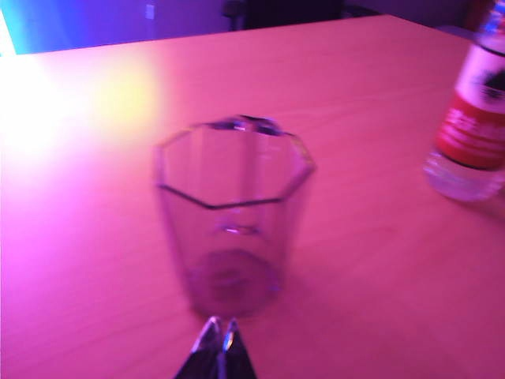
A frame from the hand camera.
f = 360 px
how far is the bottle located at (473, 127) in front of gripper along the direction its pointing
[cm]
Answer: 21.1 centimeters
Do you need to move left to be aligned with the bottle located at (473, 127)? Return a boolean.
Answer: false
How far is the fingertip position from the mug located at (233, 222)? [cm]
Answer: 6.7 centimeters
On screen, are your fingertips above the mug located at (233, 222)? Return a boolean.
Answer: false
